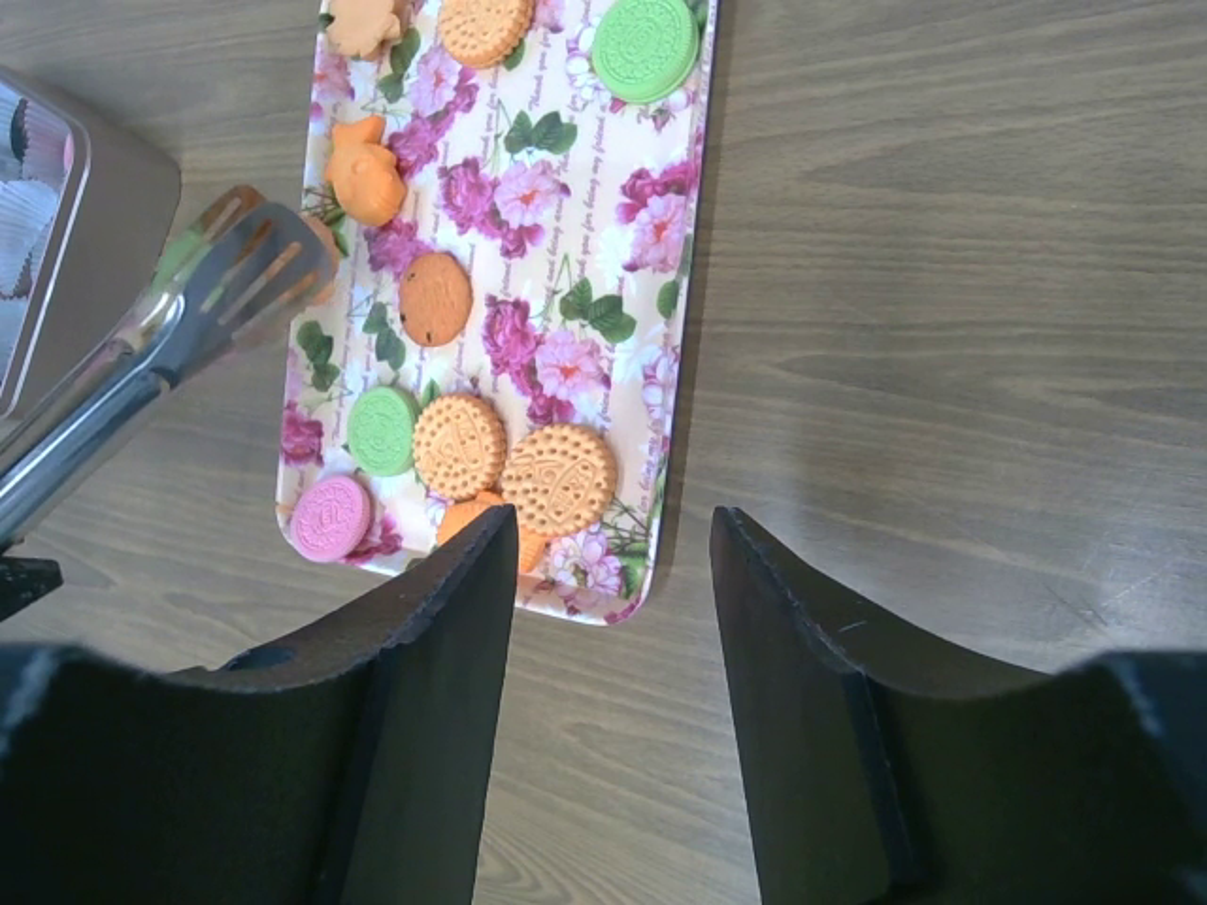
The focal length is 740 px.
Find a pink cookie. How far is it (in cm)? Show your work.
Position in the image: (332, 513)
Edges: (330, 477), (330, 560)
Span in pixels = 560 - 477 = 83 px
Real span: about 4.2 cm
Depth = focal length * real span / span in pixels = 740 * 4.2 / 83 = 37.4 cm
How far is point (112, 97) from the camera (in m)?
0.47
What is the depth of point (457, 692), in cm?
10.1
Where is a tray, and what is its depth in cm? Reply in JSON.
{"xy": [559, 189], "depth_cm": 31.9}
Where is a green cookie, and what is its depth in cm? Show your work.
Position in the image: (383, 415)
Edges: (376, 476), (388, 386)
Span in pixels = sqrt((388 - 376)^2 + (476 - 386)^2) = 91 px
Real span: about 4.4 cm
Depth = focal length * real span / span in pixels = 740 * 4.4 / 91 = 35.8 cm
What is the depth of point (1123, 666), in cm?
3.5
